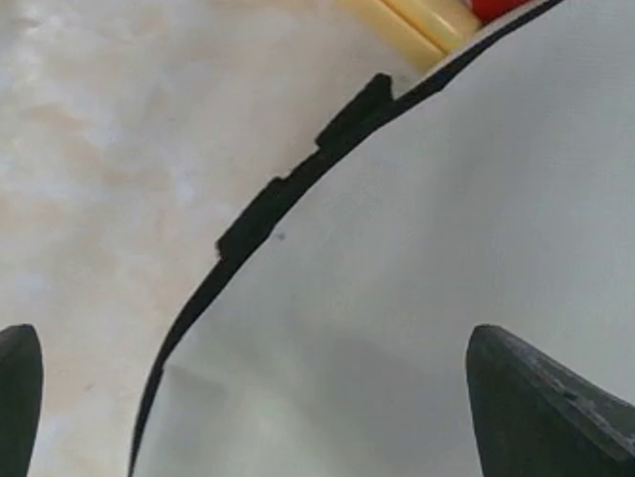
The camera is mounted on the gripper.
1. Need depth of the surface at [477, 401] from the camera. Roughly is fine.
The surface at [477, 401] sits 6 in from the camera.
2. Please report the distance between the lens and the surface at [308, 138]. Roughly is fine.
The surface at [308, 138] is at a depth of 10 in.
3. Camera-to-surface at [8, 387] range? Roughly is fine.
The range from the camera to the surface at [8, 387] is 5 in.
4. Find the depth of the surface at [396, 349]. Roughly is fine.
From the lens, the surface at [396, 349] is about 7 in away.
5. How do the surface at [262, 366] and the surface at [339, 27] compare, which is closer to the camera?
Between the surface at [262, 366] and the surface at [339, 27], the one more in the foreground is the surface at [262, 366].
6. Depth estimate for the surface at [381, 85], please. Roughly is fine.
The surface at [381, 85] lies at roughly 9 in from the camera.
